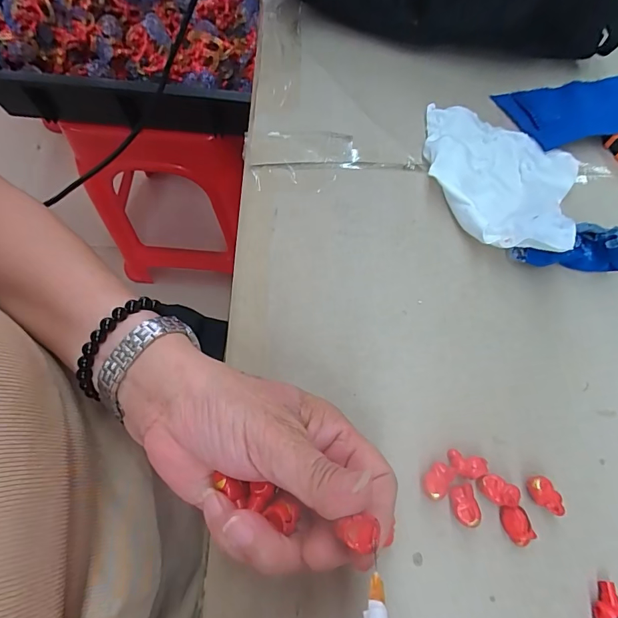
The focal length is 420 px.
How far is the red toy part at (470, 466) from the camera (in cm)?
23.8
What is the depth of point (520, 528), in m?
0.222
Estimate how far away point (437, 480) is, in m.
0.229
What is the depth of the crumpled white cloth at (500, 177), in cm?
29.1
